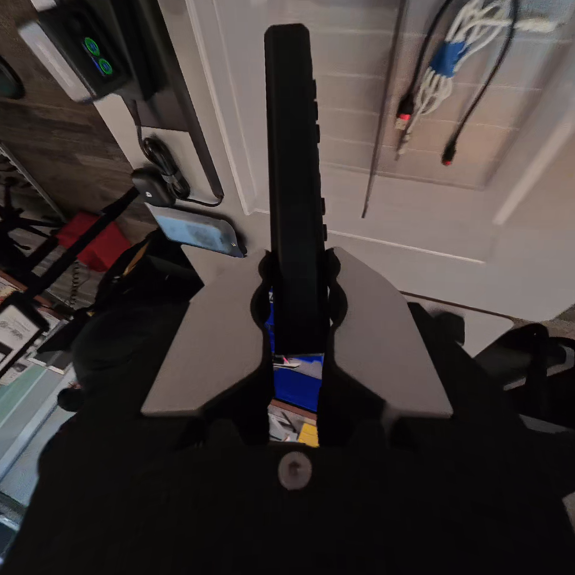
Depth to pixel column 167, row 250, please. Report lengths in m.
It's about 1.032 m away.

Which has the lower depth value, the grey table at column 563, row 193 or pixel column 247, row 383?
The closer one is pixel column 247, row 383.

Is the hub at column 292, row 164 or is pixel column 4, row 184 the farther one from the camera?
The more distant is pixel column 4, row 184.

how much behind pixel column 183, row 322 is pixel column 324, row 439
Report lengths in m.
I'd say 0.204 m.

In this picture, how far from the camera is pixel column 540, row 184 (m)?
It's 0.294 m away.

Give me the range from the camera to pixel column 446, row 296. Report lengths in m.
I'd say 0.506 m.

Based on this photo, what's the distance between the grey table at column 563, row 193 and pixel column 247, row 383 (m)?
They're about 0.407 m apart.

